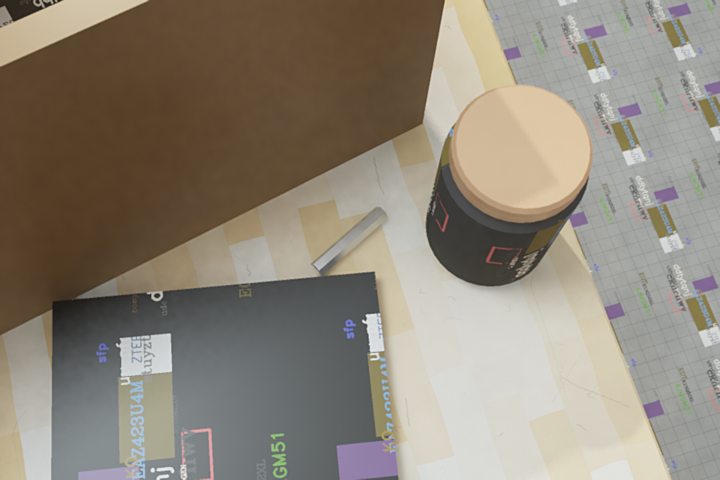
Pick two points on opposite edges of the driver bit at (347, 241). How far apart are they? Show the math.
Real span ~ 5.2 cm
Opposite edges: (315, 270), (383, 210)
Apparent span = sqrt((383 - 315)**2 + (270 - 210)**2) = 91 px
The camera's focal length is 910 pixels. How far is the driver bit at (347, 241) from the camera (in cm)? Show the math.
Distance = focal length * real span / apparent span = 910 * 5.2 / 91 = 52.0 cm
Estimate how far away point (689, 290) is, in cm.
137.2
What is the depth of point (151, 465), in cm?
46.4
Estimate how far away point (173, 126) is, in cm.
39.6
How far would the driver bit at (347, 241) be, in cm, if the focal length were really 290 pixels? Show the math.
Distance = focal length * real span / apparent span = 290 * 5.2 / 91 = 16.6 cm
